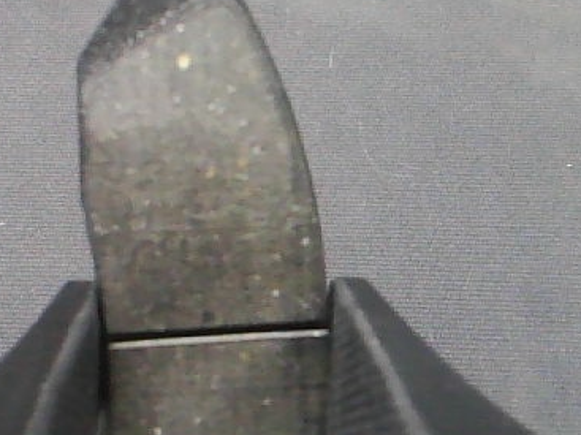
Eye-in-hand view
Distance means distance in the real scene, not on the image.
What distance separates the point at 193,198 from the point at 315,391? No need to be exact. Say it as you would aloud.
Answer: Three centimetres
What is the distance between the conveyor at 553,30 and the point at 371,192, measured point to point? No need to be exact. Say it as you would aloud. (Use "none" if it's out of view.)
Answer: Fifteen centimetres
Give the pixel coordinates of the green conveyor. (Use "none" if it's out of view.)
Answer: none
